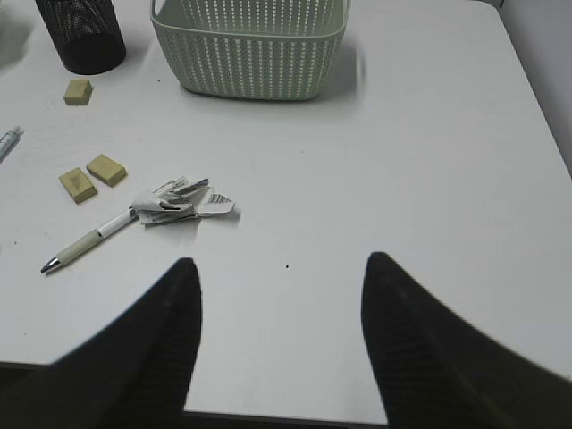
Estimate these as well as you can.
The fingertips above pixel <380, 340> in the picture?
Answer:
Yes.
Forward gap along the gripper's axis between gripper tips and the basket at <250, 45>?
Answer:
About 365 mm, forward only.
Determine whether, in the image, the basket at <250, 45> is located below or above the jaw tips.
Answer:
In the image, the basket at <250, 45> is above the jaw tips.
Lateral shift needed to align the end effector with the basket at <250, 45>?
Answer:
That's 26 mm left.
